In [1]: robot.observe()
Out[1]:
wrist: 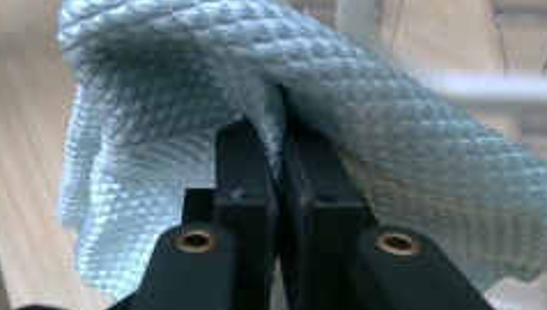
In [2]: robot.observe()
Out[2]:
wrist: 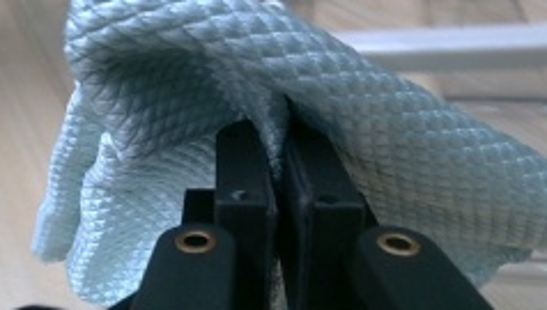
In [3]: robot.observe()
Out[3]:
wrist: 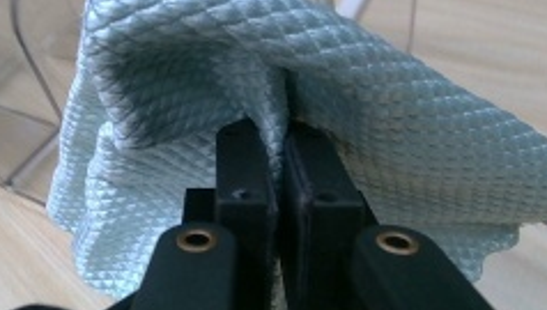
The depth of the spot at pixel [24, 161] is 25.9 cm.
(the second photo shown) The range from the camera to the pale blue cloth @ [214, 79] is 9.6 cm.
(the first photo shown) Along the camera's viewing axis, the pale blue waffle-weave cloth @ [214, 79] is 9.4 cm out.
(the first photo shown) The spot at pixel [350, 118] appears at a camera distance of 9.1 cm.
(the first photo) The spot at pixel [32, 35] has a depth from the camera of 28.1 cm.
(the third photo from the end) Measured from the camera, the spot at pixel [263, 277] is 7.7 cm away.
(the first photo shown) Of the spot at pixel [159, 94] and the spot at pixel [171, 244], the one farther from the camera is the spot at pixel [159, 94].
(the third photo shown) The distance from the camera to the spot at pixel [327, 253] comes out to 7.6 cm.
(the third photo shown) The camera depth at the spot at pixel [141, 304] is 5.7 cm.
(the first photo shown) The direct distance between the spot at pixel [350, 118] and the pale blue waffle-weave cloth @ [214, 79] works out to 2.6 cm.
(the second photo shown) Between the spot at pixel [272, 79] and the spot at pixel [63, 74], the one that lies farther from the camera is the spot at pixel [63, 74].
